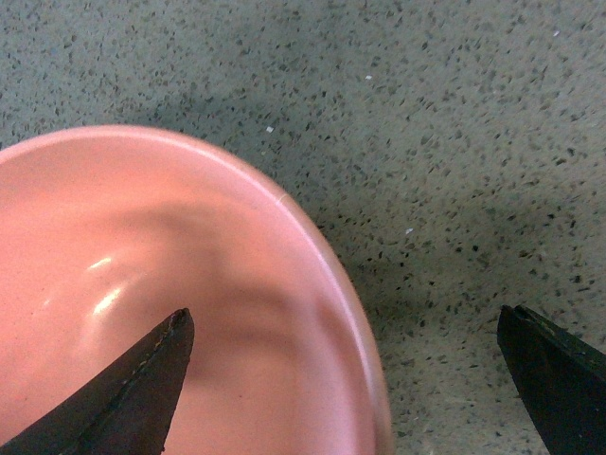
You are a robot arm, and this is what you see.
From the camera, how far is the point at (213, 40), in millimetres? Roughly 144 millimetres from the viewpoint.
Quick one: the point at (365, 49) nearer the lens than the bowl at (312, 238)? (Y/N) N
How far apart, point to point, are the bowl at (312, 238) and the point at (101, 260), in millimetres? My estimate is 87 millimetres.
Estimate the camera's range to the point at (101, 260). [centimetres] Roughly 12.4 centimetres.
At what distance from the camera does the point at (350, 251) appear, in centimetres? 12.6 centimetres from the camera.
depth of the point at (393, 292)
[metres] Maybe 0.122 metres.
